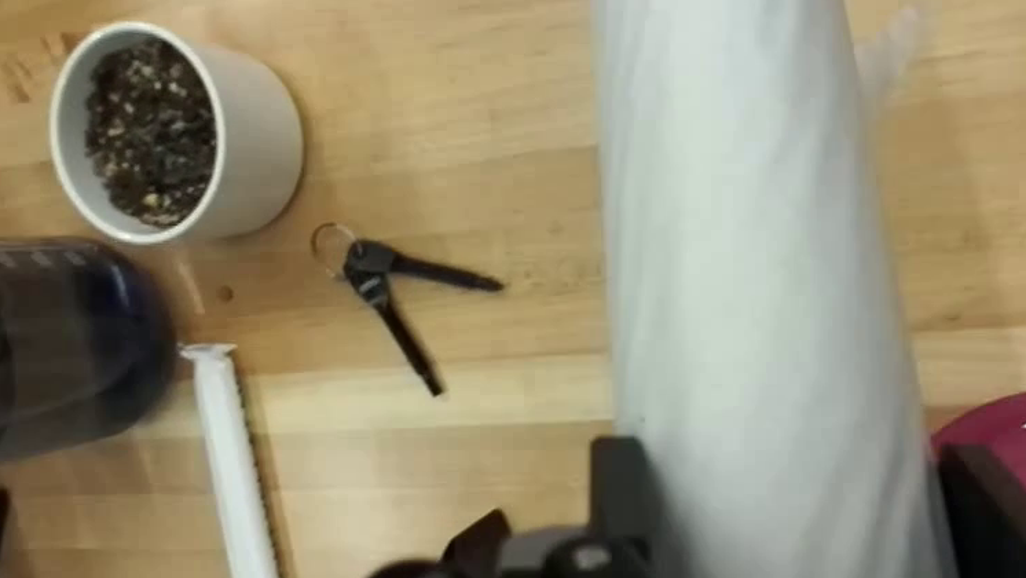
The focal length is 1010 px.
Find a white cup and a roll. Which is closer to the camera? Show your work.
White cup: at (260, 149), depth ≈ 38.5 cm
Roll: at (768, 403), depth ≈ 14.8 cm
Comparison: 14.8 < 38.5
Closer to the camera: roll
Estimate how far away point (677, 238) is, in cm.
16.0
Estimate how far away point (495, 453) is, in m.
0.41
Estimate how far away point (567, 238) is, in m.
0.39
